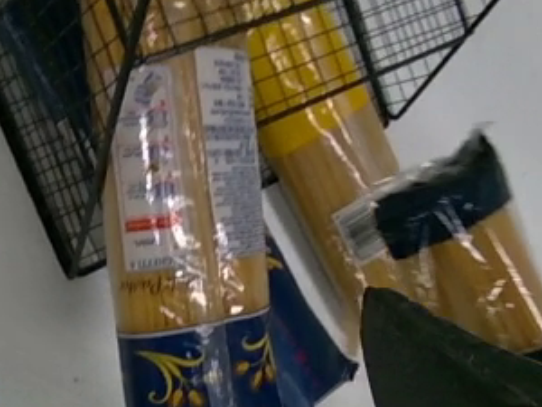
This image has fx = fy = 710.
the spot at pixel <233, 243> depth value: 11.5 inches
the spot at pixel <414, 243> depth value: 12.7 inches
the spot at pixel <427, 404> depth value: 4.6 inches
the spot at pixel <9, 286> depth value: 13.7 inches
